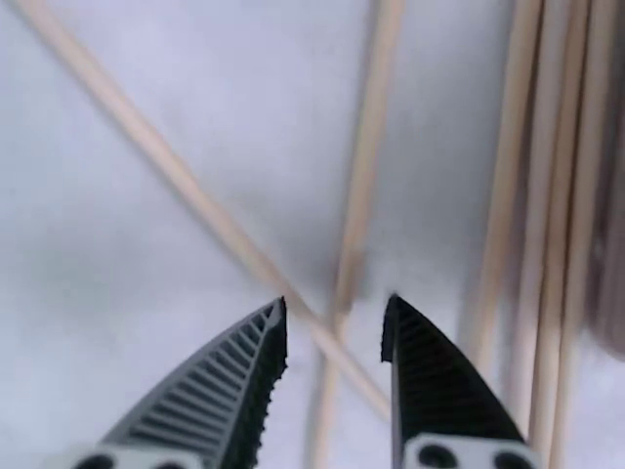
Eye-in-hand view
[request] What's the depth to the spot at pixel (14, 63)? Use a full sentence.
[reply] The spot at pixel (14, 63) sits 11.7cm from the camera.
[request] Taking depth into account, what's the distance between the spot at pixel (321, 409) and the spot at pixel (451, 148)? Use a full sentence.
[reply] The estimated distance from the spot at pixel (451, 148) to the spot at pixel (321, 409) is 9.7cm.
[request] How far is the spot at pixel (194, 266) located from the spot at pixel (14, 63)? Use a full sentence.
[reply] A string stretched from the spot at pixel (194, 266) to the spot at pixel (14, 63) would measure 7.2cm.
